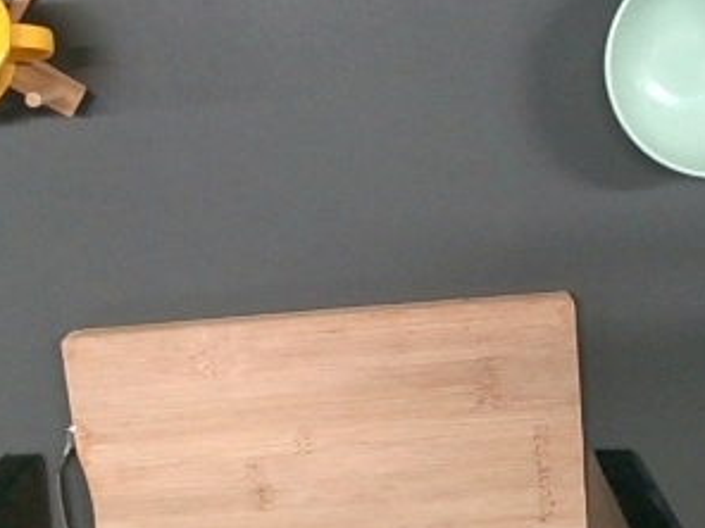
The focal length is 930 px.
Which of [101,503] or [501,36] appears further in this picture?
[101,503]

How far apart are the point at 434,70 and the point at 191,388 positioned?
259mm

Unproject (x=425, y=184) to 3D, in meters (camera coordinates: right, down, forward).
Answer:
(0.047, -0.052, 0.589)

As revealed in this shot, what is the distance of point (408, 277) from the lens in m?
0.604

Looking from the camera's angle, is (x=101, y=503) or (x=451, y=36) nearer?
(x=451, y=36)

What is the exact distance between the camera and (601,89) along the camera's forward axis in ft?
1.868

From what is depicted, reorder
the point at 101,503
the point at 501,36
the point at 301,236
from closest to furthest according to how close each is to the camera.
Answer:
1. the point at 501,36
2. the point at 301,236
3. the point at 101,503

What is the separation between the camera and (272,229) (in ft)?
1.968

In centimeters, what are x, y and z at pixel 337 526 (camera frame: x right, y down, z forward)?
(-1.0, 17.3, 63.6)

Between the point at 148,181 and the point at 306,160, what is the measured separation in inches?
4.02

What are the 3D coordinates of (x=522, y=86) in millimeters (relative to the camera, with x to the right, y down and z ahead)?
(107, -112, 571)

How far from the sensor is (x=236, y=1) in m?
0.564

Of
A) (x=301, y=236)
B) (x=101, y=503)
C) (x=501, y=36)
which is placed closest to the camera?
(x=501, y=36)

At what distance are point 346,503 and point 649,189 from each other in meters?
0.286

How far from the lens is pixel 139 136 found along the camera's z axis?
1.929 feet

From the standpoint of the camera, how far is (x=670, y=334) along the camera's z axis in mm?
607

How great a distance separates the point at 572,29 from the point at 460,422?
0.262 meters

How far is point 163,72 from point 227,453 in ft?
0.825

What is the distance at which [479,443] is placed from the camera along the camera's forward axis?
61.5 cm

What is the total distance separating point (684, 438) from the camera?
0.624 metres

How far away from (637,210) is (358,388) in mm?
213

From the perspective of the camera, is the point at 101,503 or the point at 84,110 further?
the point at 101,503

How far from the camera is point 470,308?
595mm
